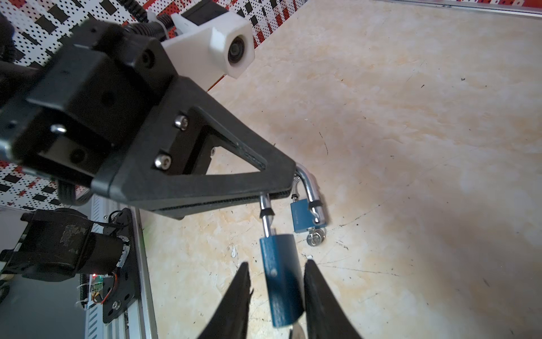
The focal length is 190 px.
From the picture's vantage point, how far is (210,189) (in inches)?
3.54

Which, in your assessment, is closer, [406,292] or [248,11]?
[406,292]

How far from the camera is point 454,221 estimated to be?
20.8cm

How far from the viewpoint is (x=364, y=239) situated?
0.765 feet

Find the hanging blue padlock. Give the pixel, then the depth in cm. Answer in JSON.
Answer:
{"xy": [281, 278], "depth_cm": 8.1}

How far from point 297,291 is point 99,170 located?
9.9cm

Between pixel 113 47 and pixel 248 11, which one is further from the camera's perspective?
pixel 248 11

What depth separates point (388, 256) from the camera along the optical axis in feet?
0.712

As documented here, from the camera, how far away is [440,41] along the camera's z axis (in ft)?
1.048

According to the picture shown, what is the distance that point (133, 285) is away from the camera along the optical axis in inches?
12.74

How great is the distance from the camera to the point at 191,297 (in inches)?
11.27

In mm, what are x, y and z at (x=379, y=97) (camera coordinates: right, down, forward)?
(175, -105, 315)

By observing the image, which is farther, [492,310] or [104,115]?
[492,310]

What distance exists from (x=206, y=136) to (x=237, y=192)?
0.161 feet

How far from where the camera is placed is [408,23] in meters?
0.365

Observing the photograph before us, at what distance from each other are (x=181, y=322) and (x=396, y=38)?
0.578 meters

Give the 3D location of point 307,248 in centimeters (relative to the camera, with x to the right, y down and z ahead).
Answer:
(4.4, 10.4, 25.4)

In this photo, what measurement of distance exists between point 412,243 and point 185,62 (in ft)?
0.900
